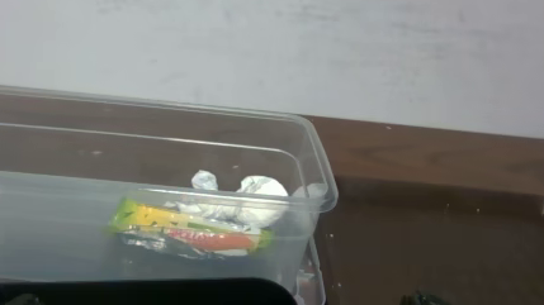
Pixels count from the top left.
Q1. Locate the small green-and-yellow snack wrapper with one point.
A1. (187, 230)

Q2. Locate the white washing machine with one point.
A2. Not in frame.

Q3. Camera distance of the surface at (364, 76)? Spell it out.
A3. Sixty-one centimetres.

